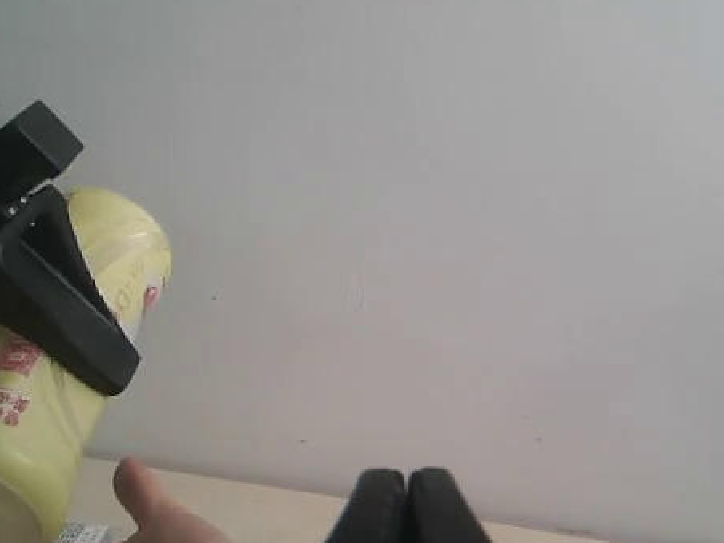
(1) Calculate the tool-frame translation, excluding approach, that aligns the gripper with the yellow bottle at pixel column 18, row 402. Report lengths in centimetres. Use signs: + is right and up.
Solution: -11, -4
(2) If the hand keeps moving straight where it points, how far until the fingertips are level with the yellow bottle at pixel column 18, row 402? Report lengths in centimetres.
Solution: 12
